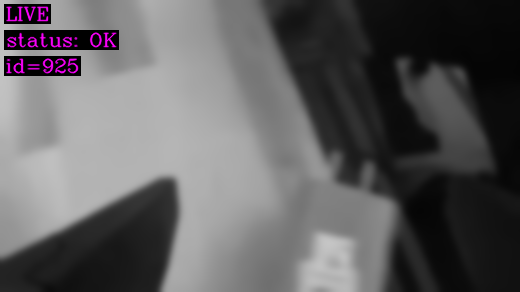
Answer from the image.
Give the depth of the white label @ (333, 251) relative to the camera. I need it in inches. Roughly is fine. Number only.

6

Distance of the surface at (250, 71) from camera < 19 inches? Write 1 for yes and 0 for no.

1

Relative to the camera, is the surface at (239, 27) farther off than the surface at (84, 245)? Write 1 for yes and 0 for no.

1

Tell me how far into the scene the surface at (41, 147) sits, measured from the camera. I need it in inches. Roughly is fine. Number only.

7

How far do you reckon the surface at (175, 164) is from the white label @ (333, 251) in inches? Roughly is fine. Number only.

3

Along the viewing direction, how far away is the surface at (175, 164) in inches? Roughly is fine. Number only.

7

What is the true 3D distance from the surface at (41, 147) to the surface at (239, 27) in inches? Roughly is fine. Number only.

4

